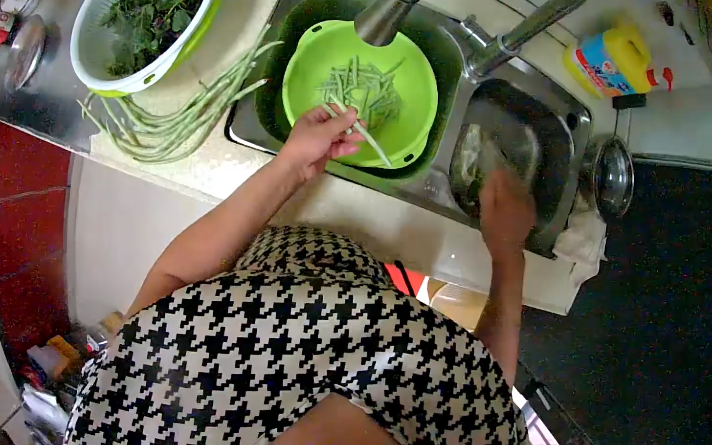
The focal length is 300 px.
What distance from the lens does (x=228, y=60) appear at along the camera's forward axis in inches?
17.19

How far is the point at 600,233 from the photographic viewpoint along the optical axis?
54.0 centimetres

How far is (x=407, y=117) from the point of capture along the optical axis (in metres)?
0.664

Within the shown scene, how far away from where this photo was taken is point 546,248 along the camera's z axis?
57.9 cm

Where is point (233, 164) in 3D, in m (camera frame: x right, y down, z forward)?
(-0.209, -0.099, 0.478)

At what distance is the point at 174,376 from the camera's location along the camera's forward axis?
15.0 cm

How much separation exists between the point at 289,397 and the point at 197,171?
0.434 meters

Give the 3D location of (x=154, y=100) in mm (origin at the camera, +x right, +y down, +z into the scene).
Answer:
(-375, -231, 434)

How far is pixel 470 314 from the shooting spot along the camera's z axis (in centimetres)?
58.9

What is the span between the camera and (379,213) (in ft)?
1.687

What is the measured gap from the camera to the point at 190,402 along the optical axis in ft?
0.472

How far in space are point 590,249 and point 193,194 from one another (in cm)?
86.9

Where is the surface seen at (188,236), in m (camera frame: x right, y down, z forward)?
(-0.196, 0.018, 0.314)

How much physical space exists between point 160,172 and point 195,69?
0.205m

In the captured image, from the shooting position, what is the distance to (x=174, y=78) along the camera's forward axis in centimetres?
43.7

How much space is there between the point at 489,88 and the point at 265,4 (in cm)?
48.7
